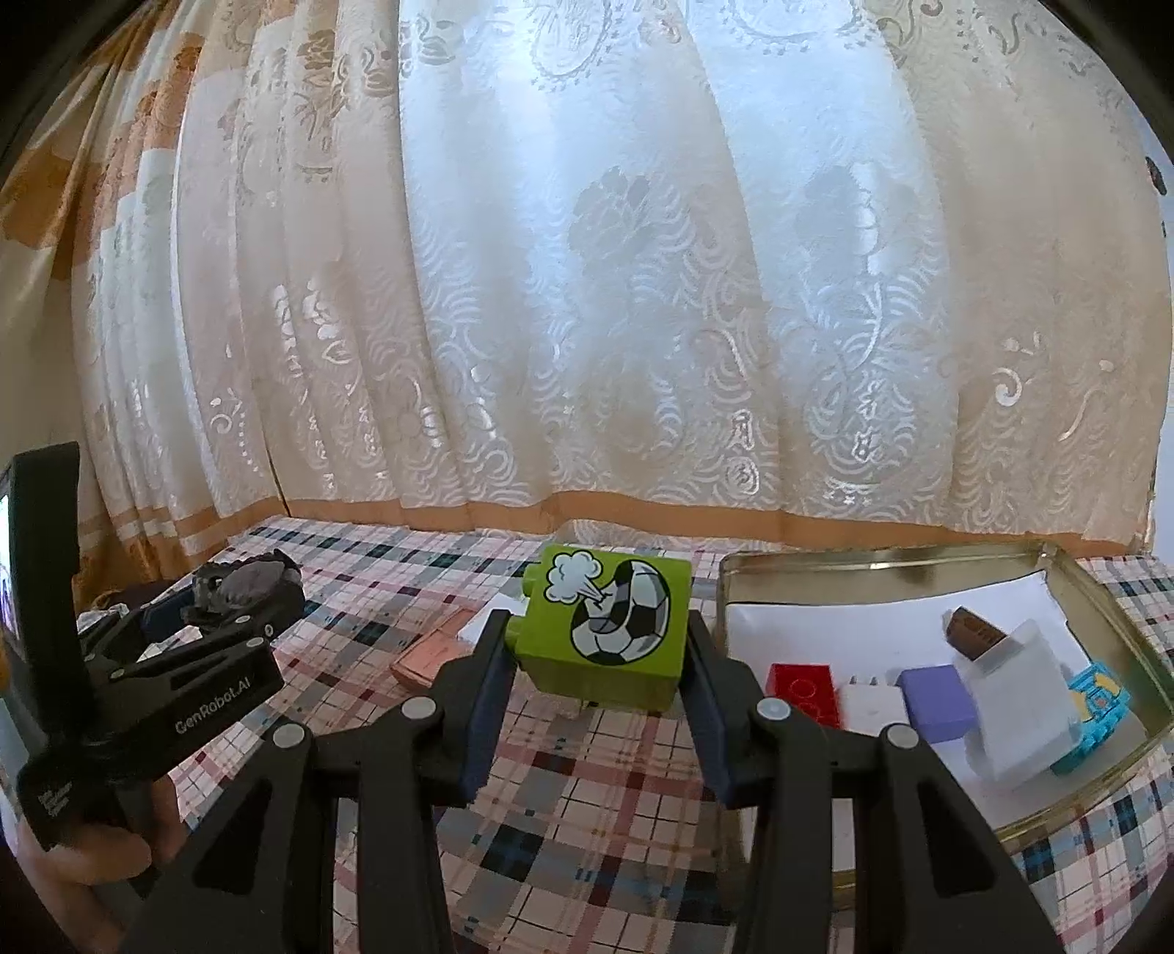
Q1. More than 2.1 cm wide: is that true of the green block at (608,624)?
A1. yep

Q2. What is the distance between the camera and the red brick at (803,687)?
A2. roughly 18.5 cm

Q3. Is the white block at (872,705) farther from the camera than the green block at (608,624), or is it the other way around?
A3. the white block

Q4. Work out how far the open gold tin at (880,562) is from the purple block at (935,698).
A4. roughly 11.0 cm

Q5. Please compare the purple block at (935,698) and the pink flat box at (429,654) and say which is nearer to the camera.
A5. the purple block

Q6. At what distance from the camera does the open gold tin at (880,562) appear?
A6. roughly 25.1 cm

